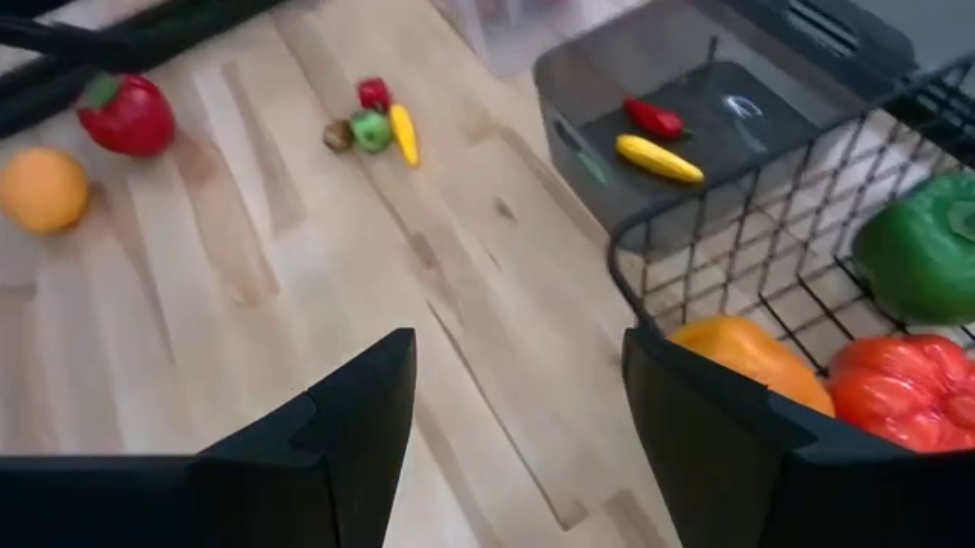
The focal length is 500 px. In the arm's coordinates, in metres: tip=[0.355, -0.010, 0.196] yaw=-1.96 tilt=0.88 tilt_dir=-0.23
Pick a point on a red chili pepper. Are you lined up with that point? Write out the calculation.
Red chili pepper: at (658, 121)
Spot straight below the gripper: (567, 471)
Error right in the picture: about 0.086 m
Error up in the picture: about 0.238 m
Picture right, in the arm's axes = (cos(yaw), sin(yaw)) = (cos(-1.96), sin(-1.96)) = (-0.379, -0.925)
Picture up, in the arm's axes = (-sin(yaw), cos(yaw)) = (0.925, -0.379)
Move = error right * picture right + error up * picture up = 0.086 * (-0.379, -0.925) + 0.238 * (0.925, -0.379) = (0.188, -0.170) m
Target = tip + move = (0.355, -0.010) + (0.188, -0.170) = (0.543, -0.180) m
Distance to move = sqrt(0.188^2 + (-0.170)^2) = 0.253 m
Lined up (within 0.02 m)? 0.253 >= 0.02, so no
